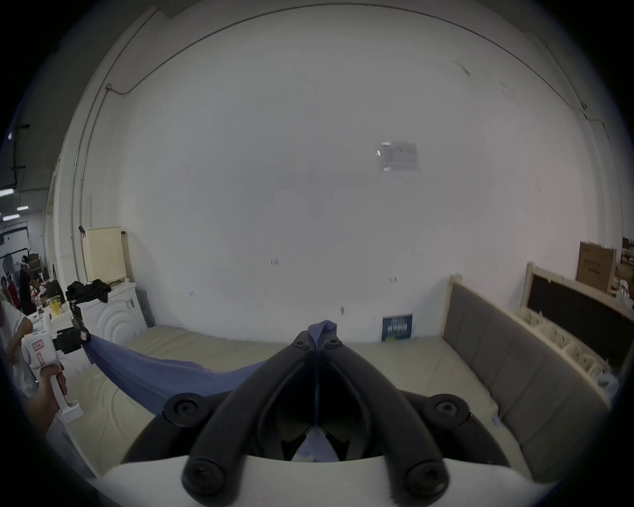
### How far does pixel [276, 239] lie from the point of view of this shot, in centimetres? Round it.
94

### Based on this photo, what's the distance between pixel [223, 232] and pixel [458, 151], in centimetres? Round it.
141

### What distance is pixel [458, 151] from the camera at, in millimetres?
748

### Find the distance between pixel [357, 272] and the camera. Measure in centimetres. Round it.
92

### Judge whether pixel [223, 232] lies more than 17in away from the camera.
Yes.

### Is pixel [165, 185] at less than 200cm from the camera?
Yes.

